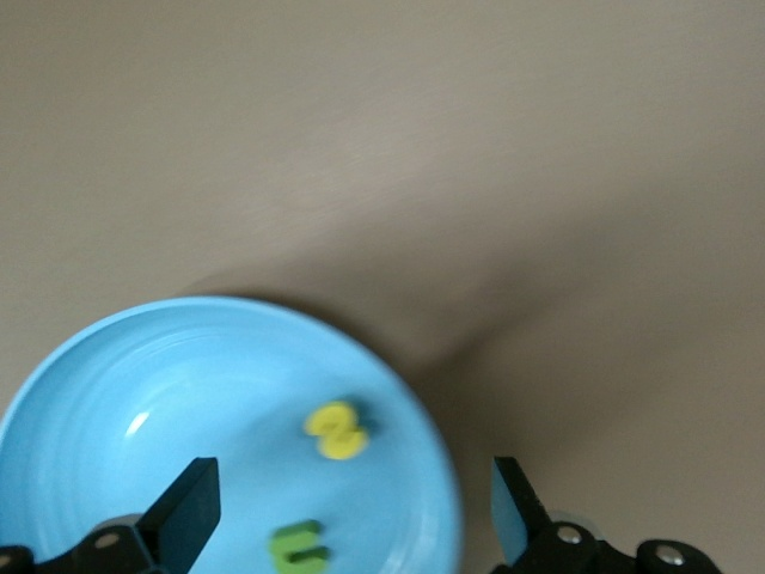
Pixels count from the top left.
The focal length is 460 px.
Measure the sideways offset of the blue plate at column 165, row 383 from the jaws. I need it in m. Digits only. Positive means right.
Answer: -0.087
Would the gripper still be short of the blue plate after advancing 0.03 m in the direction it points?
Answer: Yes.
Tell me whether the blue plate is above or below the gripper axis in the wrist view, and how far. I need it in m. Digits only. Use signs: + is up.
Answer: +0.018
